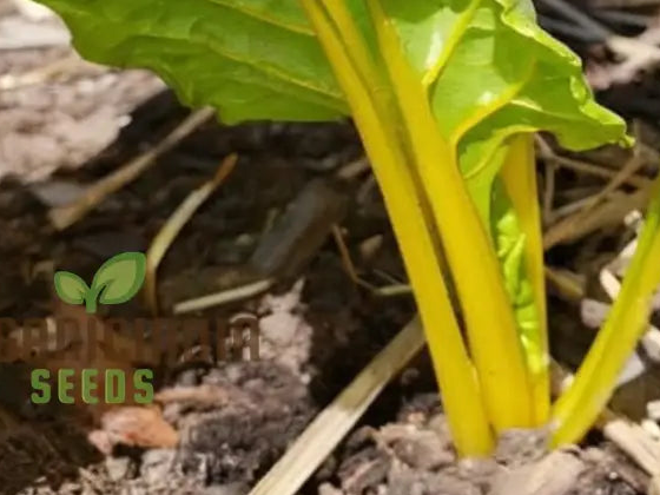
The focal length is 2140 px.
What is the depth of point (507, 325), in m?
0.469
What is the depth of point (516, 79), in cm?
43.7
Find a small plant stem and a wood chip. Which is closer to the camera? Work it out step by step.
Small plant stem: pixel (522, 157), depth ~ 47.3 cm
Wood chip: pixel (126, 172), depth ~ 58.9 cm
Depths: 47.3 < 58.9
Closer: small plant stem
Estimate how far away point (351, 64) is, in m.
0.443
